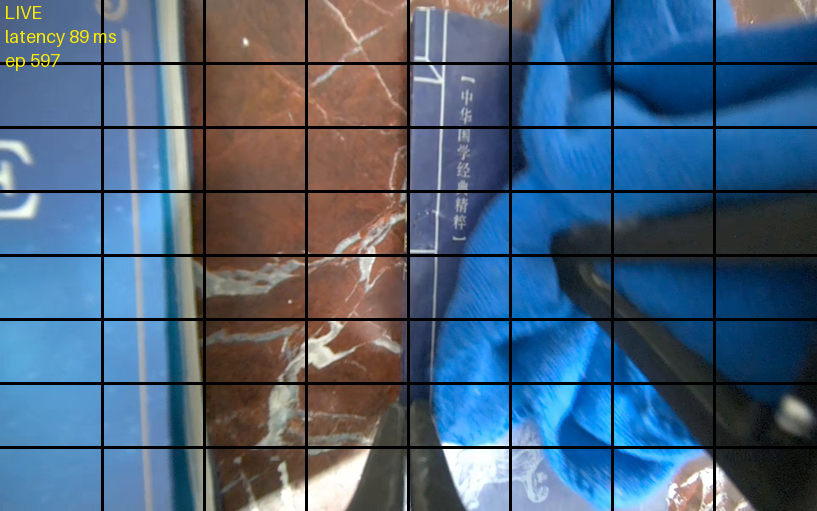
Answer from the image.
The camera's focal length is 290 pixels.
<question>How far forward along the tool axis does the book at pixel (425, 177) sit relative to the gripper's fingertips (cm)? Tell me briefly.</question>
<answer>Close to 3.4 centimetres.</answer>
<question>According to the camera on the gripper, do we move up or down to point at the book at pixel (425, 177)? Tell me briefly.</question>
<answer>Up, toward the book at pixel (425, 177).</answer>
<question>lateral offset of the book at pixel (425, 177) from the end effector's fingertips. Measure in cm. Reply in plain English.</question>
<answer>0.6 centimetres right to line up with the book at pixel (425, 177).</answer>
